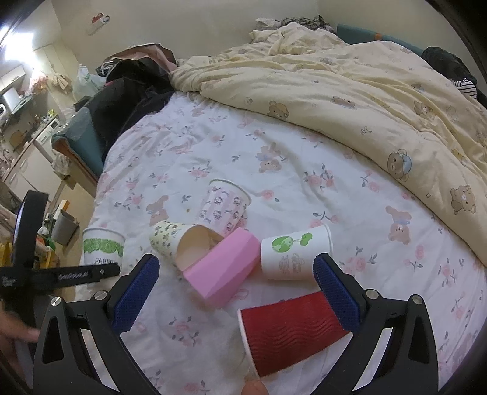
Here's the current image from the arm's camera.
With an aperture of 12 cm, is the gripper too narrow for the kitten-print cup at 224,206? Answer in JSON. -> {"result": false}
What is the camera-frame offset (left/right, up/down, forward/back) of the kitten-print cup at 224,206 relative to the tree-print cup at 288,255? [cm] Positive means right and down and forward. Answer in JSON. -> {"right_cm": -7.3, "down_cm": -5.3, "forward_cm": 5.6}
